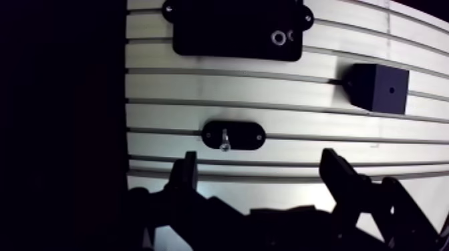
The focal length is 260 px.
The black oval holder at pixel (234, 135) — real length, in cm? 10.6
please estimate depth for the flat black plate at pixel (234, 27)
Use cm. 37.5
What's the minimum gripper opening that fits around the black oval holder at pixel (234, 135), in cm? 4.6
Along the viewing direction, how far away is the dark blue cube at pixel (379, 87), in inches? 12.9
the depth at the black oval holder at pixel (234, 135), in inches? 16.0
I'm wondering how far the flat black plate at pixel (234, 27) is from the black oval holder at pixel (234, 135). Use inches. 6.7
